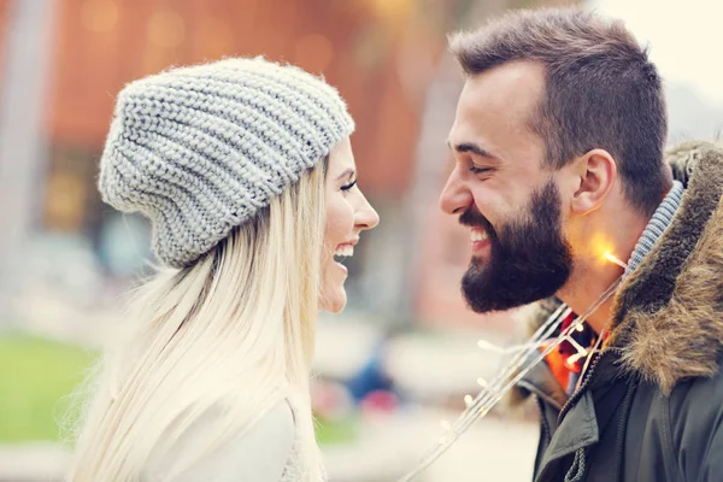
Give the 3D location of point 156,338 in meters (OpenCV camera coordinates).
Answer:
(-0.57, 0.27, 2.65)

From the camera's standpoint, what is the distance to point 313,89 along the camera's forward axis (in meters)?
2.82

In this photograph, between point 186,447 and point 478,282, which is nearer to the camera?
point 186,447

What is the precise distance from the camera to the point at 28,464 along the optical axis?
236 inches

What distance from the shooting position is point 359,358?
1251 cm

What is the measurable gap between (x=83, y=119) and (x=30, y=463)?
75.0 ft

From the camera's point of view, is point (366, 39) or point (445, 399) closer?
point (445, 399)

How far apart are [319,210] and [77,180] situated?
27488 millimetres

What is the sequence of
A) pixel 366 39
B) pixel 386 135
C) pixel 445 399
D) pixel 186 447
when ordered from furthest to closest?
pixel 386 135 > pixel 366 39 > pixel 445 399 > pixel 186 447

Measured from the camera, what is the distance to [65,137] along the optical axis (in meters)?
27.7

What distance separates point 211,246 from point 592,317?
1.24 meters

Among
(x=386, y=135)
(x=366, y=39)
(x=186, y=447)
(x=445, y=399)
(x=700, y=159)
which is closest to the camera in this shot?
(x=186, y=447)

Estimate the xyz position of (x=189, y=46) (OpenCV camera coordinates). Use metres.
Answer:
(-5.25, -5.95, 29.25)

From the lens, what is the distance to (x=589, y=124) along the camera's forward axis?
9.95 feet

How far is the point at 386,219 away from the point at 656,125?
3076cm

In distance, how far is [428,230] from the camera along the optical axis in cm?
2839

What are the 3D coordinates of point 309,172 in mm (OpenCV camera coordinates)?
(-150, -195, 2746)

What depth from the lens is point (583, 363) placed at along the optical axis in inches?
125

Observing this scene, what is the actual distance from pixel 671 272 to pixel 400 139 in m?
30.2

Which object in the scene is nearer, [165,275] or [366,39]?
[165,275]

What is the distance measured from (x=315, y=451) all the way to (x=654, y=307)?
3.41 ft

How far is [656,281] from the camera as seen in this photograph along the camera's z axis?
8.86 feet

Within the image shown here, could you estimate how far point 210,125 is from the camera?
2.61 metres
